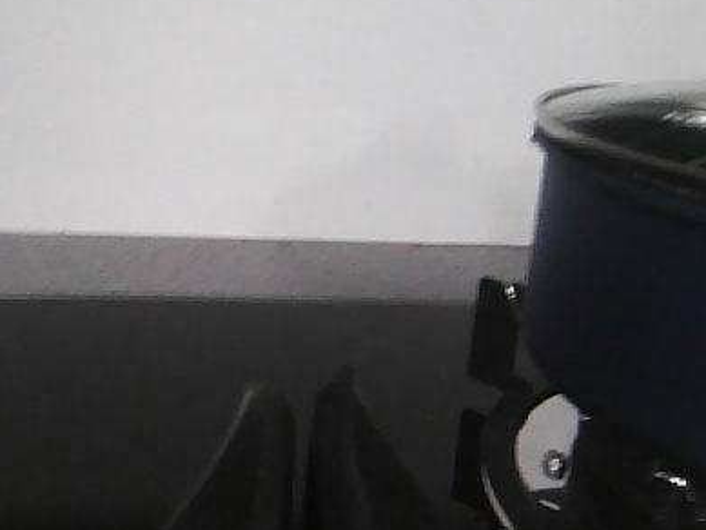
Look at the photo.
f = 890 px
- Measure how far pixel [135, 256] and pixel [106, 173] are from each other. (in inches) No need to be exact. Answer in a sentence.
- From pixel [135, 256] to pixel [106, 173] it is 2 inches.
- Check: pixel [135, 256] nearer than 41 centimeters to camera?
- No
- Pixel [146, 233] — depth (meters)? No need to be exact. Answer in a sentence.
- The camera sees pixel [146, 233] at a depth of 0.56 meters.
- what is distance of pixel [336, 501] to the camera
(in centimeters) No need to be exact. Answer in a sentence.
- Along the camera's viewing axis, pixel [336, 501] is 9 centimeters out.
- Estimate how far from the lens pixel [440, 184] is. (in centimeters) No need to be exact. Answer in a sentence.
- The z-distance from the camera to pixel [440, 184] is 57 centimeters.
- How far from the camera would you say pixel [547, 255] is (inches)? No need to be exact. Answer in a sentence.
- The depth of pixel [547, 255] is 12 inches.
